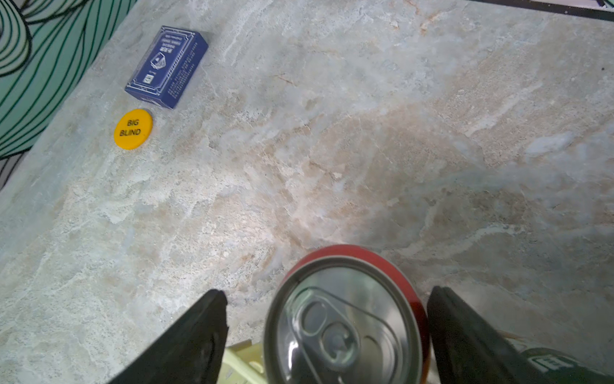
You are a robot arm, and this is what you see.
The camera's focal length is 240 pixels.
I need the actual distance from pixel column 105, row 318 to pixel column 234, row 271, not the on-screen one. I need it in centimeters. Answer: around 12.6 cm
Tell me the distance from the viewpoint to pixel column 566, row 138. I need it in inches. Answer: around 7.3 in
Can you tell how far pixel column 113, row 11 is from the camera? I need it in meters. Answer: around 0.413 m
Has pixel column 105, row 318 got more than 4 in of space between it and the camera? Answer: yes
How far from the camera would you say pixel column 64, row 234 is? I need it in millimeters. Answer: around 274 mm
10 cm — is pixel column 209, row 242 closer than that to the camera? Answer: no
